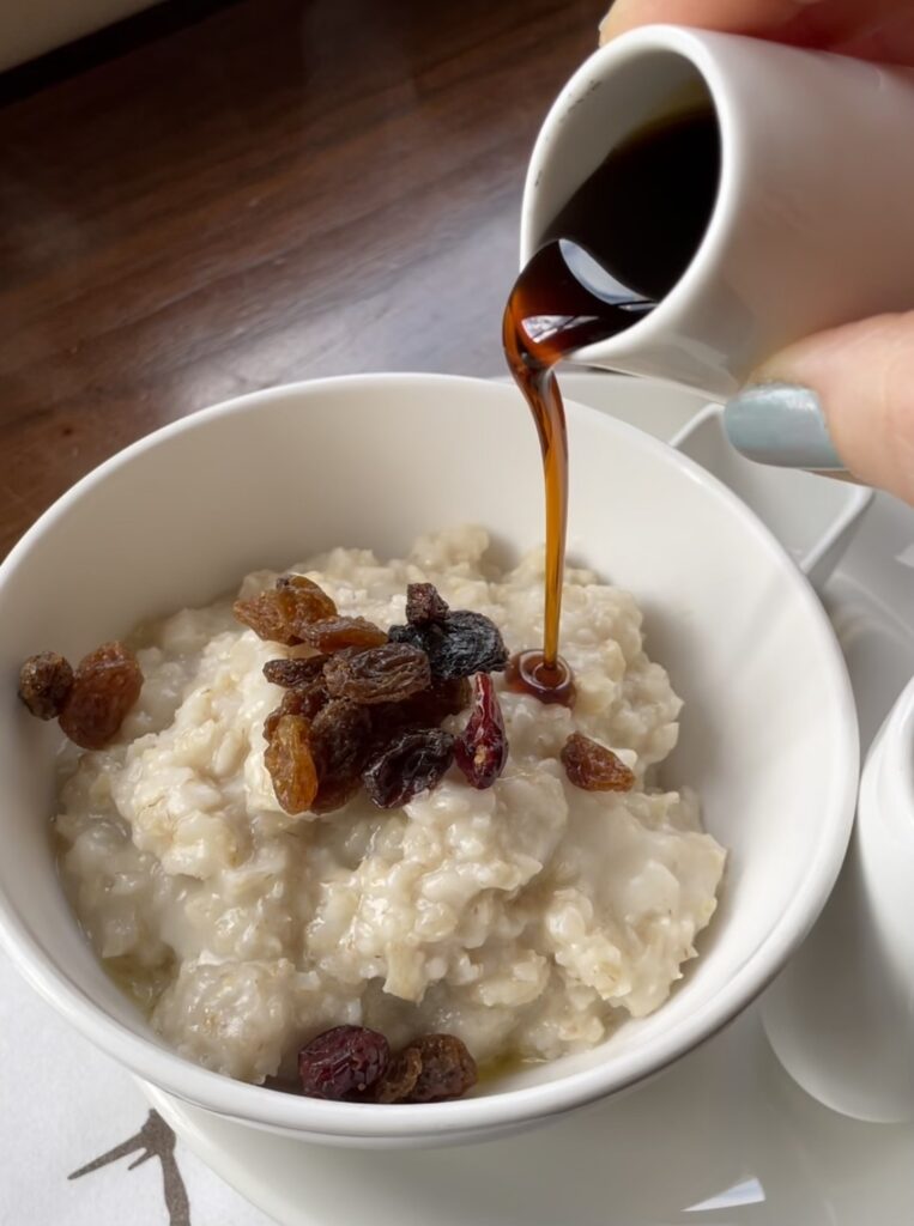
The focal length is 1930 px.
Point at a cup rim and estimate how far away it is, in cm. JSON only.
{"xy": [726, 182], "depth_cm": 23.0}
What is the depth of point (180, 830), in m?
0.28
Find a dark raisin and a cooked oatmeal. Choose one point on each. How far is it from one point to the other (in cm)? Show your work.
Dark raisin: pixel (457, 644), depth ≈ 29.0 cm
Cooked oatmeal: pixel (405, 876), depth ≈ 27.1 cm
Difference across the image ≈ 3.3 cm
Depth difference = 29.0 − 27.1 = 1.9 cm
Distance = √(difference across the image² + depth difference²) = √(3.3² + 1.9²) = 3.8 cm
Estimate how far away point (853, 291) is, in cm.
24.0
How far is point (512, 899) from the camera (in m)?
0.28
